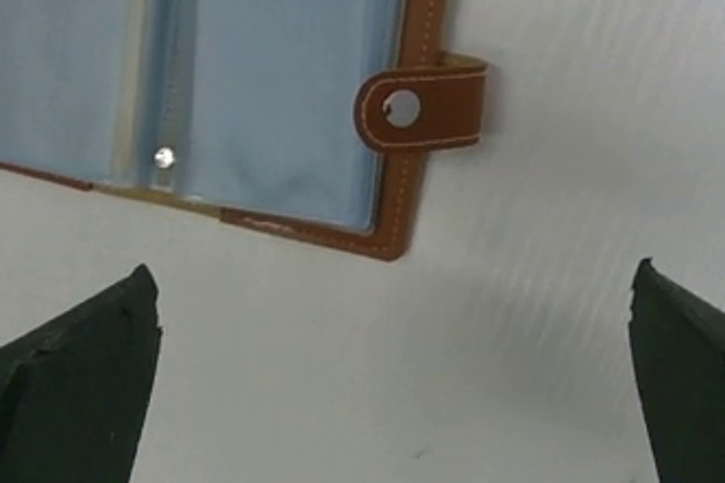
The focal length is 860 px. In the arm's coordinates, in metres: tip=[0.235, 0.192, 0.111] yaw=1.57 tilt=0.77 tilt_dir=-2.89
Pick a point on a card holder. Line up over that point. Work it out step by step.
Card holder: at (199, 33)
Spot straight below the gripper: (485, 209)
Error right in the image ≈ -0.079 m
Error up in the image ≈ 0.050 m
Image right, in the arm's axes = (cos(yaw), sin(yaw)) = (cos(1.57), sin(1.57)) = (0.001, 1.000)
Image up, in the arm's axes = (-sin(yaw), cos(yaw)) = (-1.000, 0.001)
Move = error right × image right + error up × image up = -0.079 × (0.001, 1.000) + 0.050 × (-1.000, 0.001) = (-0.050, -0.079) m
Target = tip + move = (0.235, 0.192) + (-0.050, -0.079) = (0.185, 0.113) m
Length of the move = √((-0.050)² + (-0.079)²) = 0.093 m
Lined up to begin with (within 0.02 m)? 0.093 ≥ 0.02, so no
